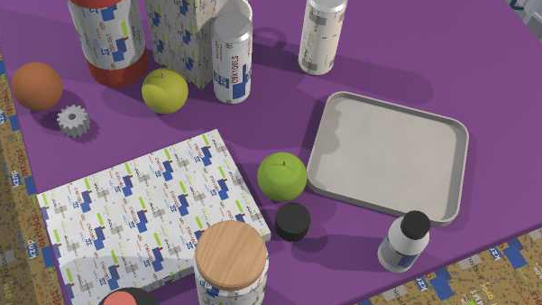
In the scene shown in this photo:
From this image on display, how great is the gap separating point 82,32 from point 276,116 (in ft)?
0.94

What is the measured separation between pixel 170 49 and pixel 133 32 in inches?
2.47

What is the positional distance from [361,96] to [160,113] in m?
0.29

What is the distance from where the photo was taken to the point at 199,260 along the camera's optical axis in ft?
1.83

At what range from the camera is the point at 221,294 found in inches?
22.04

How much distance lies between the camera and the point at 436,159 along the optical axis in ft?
2.63

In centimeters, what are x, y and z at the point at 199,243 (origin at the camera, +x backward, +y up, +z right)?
(-56.6, -8.9, -7.0)

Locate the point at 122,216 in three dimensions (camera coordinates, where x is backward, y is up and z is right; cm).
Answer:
(-71.0, -7.9, -18.4)

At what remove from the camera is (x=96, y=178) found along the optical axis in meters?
0.73

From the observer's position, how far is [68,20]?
0.90 m

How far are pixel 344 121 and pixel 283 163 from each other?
0.509 feet

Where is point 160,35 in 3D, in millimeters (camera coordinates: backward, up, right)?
(-806, 163, -155)

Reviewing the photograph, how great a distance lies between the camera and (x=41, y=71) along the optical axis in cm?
76.8

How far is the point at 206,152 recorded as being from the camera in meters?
0.77

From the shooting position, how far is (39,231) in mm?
1477

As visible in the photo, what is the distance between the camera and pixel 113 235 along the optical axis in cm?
69.6
